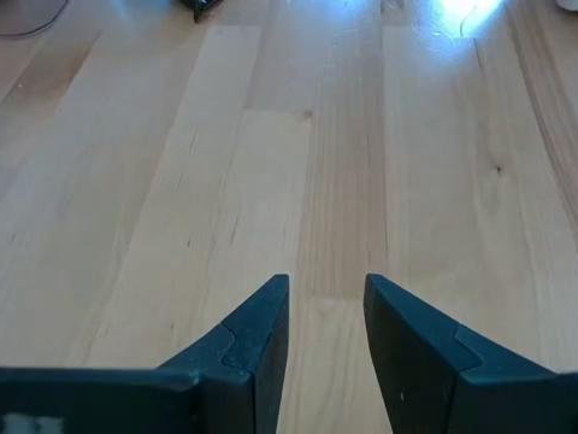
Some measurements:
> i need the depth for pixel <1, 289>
Approximately 20.9 centimetres.
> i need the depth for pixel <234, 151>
Approximately 24.9 centimetres.
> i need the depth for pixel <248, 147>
Approximately 25.0 centimetres.
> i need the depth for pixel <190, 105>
Approximately 27.5 centimetres.
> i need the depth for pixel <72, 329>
Approximately 19.4 centimetres.
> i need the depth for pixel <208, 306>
Approximately 19.6 centimetres.
